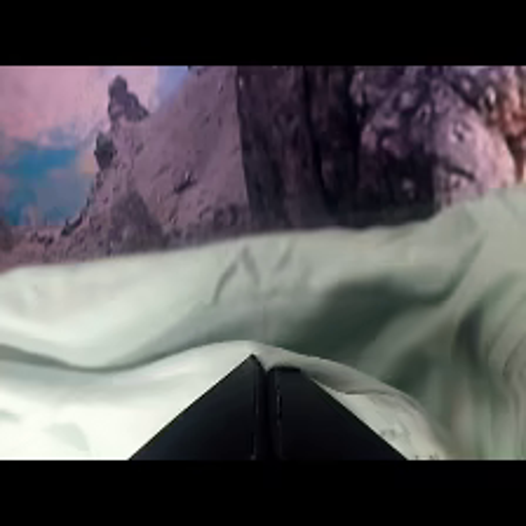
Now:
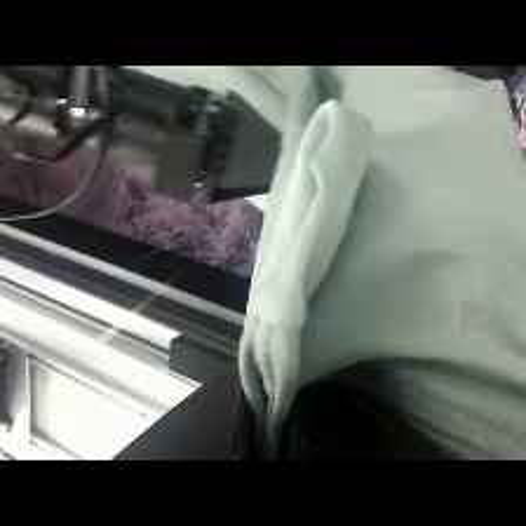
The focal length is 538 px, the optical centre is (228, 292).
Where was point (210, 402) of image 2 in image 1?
on the gripper
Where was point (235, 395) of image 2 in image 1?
on the gripper
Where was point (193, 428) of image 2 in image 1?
on the gripper
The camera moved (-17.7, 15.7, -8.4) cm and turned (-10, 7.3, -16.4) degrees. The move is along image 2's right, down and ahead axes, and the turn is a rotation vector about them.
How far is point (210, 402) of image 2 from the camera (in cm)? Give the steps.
Match in image 1: it moves with the camera, so can't triangulate
Depth: about 12.6 cm
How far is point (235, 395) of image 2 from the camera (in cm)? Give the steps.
Match in image 1: it moves with the camera, so can't triangulate
Depth: about 12.8 cm
